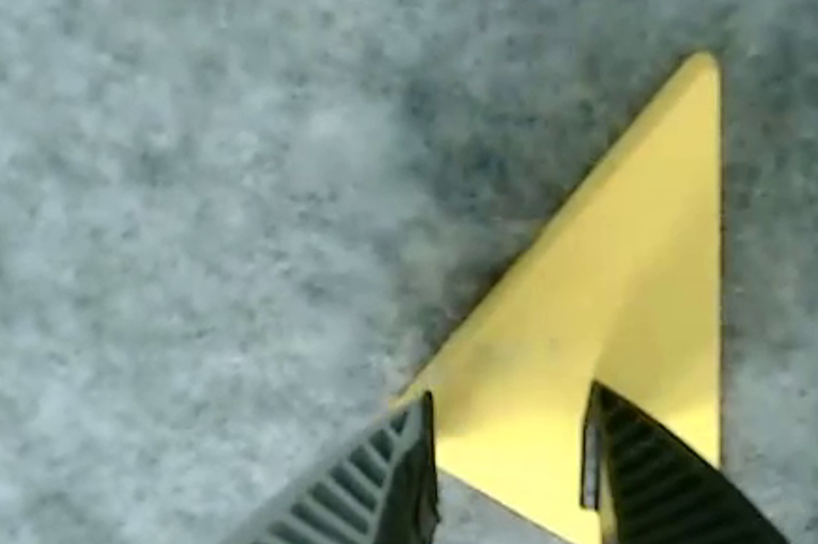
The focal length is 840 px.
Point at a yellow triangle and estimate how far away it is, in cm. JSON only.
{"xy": [614, 284], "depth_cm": 12.9}
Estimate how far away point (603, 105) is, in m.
0.118
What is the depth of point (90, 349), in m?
0.135
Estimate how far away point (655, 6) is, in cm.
11.2
